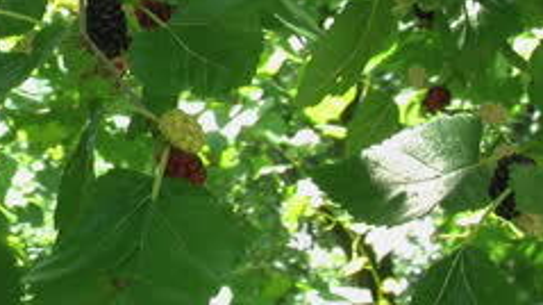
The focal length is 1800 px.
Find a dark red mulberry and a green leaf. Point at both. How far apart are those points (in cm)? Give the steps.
Dark red mulberry: pixel (105, 23), depth ≈ 59.9 cm
Green leaf: pixel (405, 171), depth ≈ 61.6 cm
Difference in the image plane ≈ 11.3 cm
Depth difference = 61.6 - 59.9 = 1.7 cm
Distance = √(difference in the image plane² + depth difference²) = √(11.3² + 1.7²) = 11.4 cm
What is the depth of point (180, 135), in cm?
55.8
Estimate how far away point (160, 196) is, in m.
0.54
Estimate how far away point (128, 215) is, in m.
0.53
